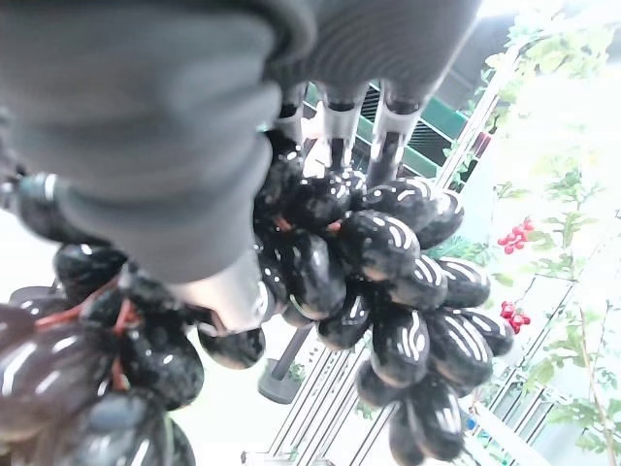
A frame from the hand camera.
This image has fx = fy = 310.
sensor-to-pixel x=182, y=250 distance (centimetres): 6.5
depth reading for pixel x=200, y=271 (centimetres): 7.1
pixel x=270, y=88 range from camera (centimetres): 6.7
